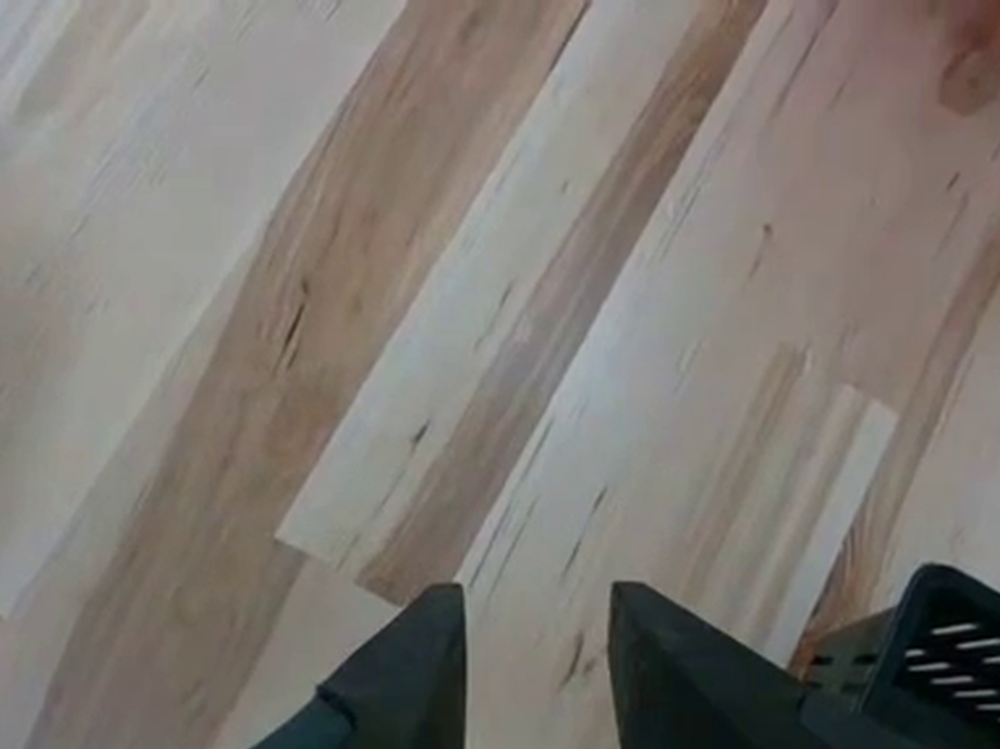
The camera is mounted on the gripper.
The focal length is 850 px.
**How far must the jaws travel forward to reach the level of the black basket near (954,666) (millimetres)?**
roughly 75 mm

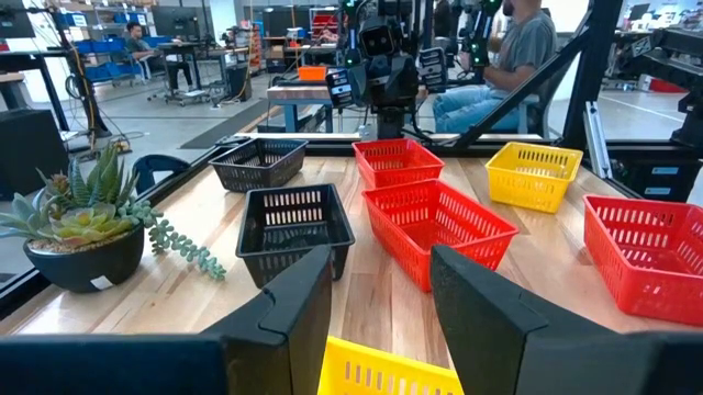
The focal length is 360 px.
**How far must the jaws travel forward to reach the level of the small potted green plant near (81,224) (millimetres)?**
roughly 211 mm

